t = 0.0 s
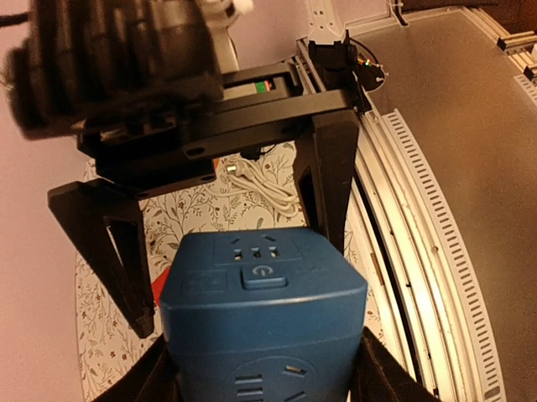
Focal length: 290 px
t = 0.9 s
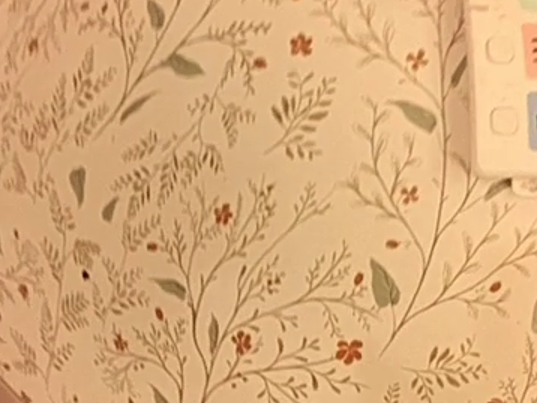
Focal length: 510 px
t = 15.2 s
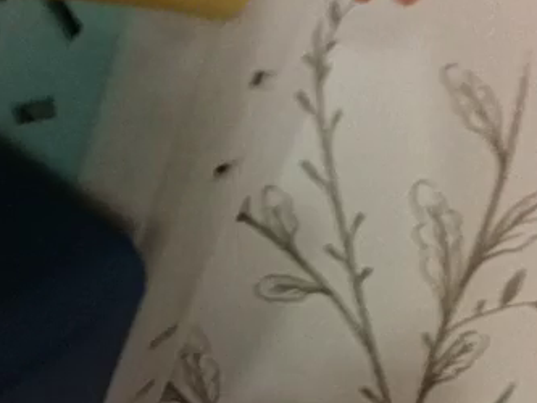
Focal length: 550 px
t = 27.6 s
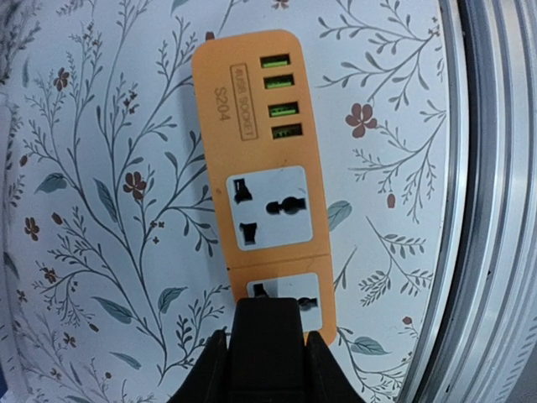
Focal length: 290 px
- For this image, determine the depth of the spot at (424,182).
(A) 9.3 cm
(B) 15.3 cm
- B
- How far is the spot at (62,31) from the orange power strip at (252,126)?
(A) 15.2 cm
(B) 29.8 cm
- A
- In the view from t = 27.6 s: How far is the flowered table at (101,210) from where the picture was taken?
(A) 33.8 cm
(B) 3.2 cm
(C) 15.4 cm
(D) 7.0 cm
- C
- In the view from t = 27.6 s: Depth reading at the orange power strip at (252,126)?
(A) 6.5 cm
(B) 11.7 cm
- B
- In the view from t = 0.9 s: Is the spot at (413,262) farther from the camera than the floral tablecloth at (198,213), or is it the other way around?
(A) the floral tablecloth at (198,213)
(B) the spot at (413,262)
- A
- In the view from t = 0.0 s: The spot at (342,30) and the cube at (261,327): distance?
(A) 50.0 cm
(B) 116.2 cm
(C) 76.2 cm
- A
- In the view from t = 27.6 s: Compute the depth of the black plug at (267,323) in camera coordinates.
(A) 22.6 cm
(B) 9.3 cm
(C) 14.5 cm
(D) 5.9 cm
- B
